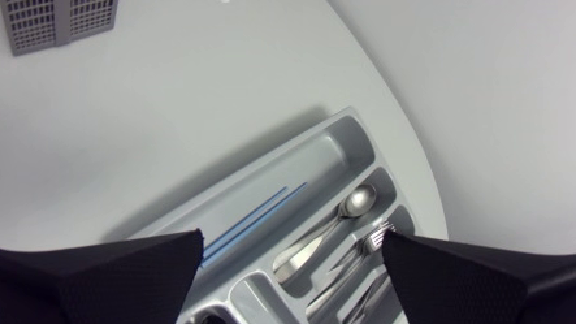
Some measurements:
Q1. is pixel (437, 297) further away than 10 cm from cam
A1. No.

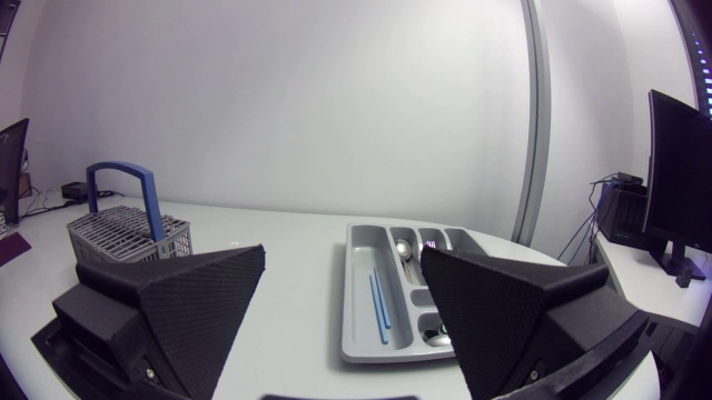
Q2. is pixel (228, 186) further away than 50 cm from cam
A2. Yes.

